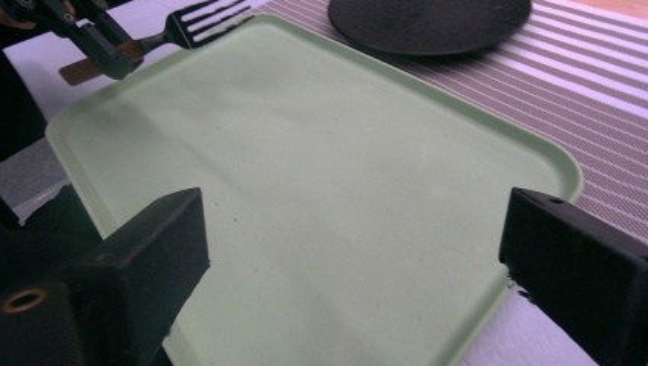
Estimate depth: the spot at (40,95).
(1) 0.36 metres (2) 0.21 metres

1

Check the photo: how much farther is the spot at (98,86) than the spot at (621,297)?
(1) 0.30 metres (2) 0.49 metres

1

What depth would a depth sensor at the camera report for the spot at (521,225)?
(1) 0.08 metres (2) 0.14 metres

1

